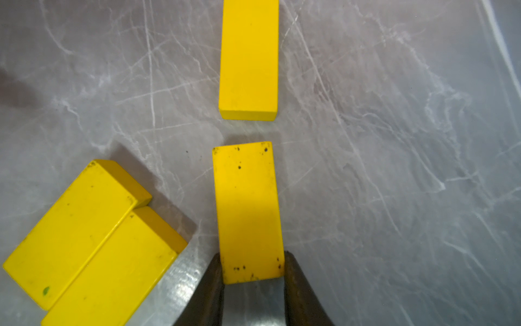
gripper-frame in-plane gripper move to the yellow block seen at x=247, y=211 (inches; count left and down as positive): (0, -1)
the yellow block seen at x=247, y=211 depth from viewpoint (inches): 3
